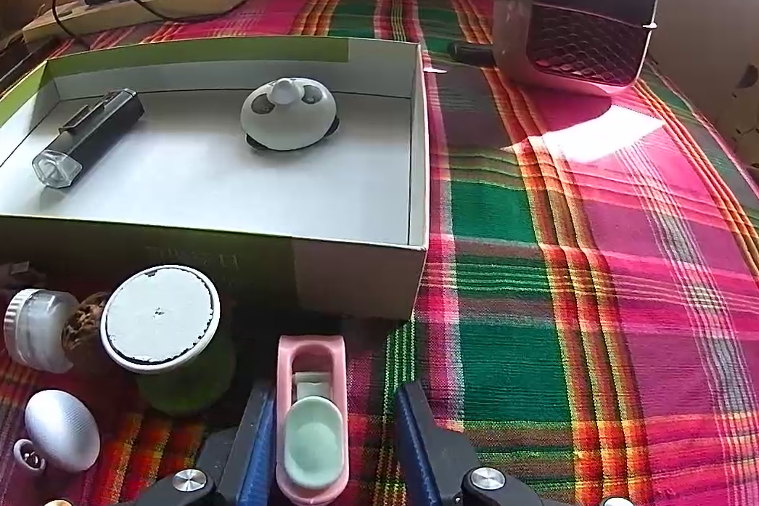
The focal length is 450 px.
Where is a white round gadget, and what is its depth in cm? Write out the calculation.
Position in the image: (289, 114)
Edge pixels: (239, 119), (337, 109)
Apparent size = √((337 - 239)² + (119 - 109)²) = 99 px
Actual size ≈ 4.7 cm
Distance from the camera = focal length · actual size / apparent size = 450 · 4.7 / 99 = 21.4 cm
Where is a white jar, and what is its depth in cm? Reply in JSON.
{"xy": [38, 327], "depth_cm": 11.7}
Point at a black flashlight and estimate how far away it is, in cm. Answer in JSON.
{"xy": [89, 138], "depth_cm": 18.8}
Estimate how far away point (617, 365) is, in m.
0.133
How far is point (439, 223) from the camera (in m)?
0.175
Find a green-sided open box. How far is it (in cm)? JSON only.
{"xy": [162, 239], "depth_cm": 12.8}
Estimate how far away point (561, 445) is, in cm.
11.7
